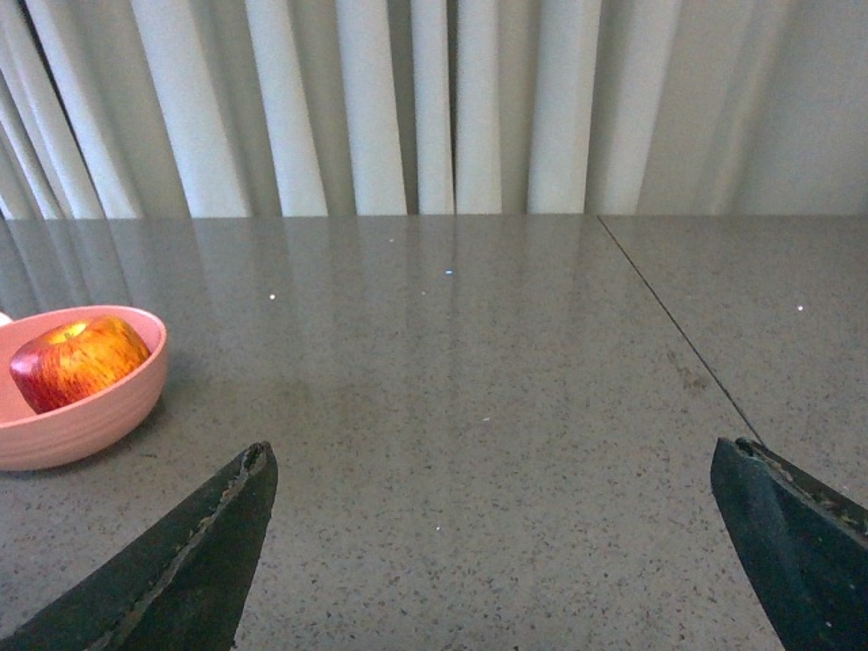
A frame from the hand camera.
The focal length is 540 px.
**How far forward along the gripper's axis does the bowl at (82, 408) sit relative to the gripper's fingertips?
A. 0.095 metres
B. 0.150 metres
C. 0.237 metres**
B.

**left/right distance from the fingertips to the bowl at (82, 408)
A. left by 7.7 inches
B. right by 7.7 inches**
A.

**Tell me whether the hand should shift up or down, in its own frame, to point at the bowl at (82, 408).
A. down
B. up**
A.

